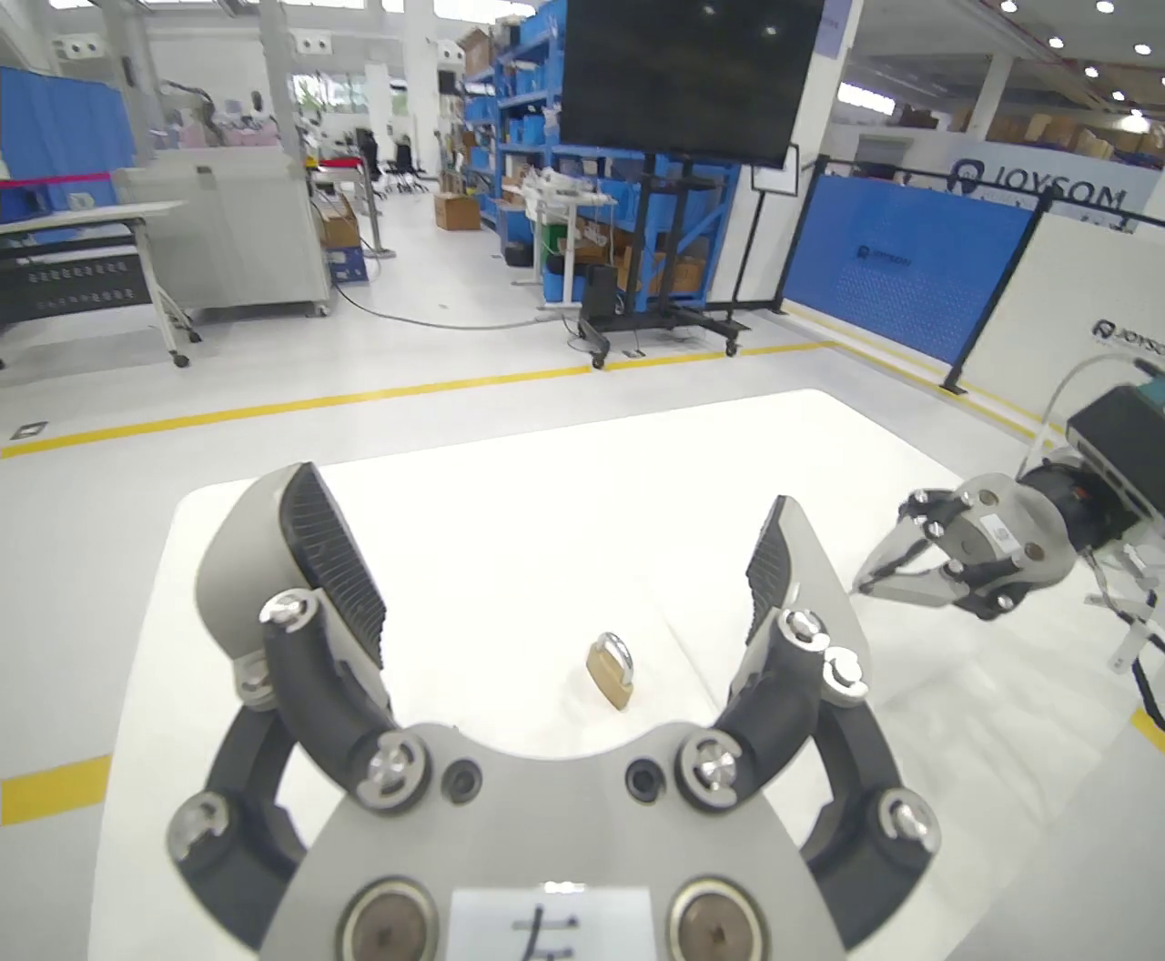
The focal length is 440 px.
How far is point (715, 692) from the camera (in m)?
0.345
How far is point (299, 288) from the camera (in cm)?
258.9
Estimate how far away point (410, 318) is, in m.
2.798
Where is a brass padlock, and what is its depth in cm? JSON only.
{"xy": [608, 659], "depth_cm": 32.8}
